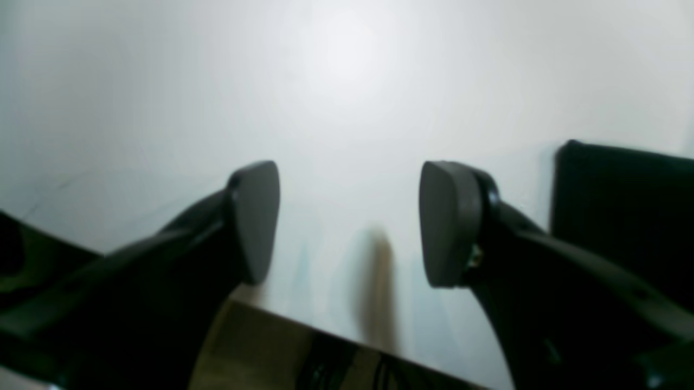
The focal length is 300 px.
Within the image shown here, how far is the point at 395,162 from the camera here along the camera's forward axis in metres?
0.164

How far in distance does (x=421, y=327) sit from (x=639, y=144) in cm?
18.2

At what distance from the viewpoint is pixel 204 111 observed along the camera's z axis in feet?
0.487

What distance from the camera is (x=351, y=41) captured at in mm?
158

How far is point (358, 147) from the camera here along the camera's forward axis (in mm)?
161

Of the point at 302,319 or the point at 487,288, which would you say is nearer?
the point at 487,288

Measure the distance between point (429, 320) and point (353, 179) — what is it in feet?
0.302

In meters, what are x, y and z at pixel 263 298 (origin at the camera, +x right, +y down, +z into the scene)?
(-0.047, 0.053, 0.156)

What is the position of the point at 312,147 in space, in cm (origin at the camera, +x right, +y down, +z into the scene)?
(-2.1, -2.7, 15.7)

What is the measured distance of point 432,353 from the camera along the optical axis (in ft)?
0.557

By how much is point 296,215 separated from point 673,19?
273 mm

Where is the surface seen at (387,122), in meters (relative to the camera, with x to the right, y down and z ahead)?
(0.019, -0.042, 0.163)

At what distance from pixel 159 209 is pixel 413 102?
5.70 inches

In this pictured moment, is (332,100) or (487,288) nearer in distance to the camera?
(487,288)

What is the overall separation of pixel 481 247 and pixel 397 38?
130 mm

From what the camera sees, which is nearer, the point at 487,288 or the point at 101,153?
the point at 487,288

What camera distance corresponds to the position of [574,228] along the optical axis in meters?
0.174

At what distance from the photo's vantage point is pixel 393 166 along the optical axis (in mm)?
164

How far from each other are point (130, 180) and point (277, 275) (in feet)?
0.285

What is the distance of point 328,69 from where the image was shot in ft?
0.515

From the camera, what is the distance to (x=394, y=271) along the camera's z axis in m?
0.166
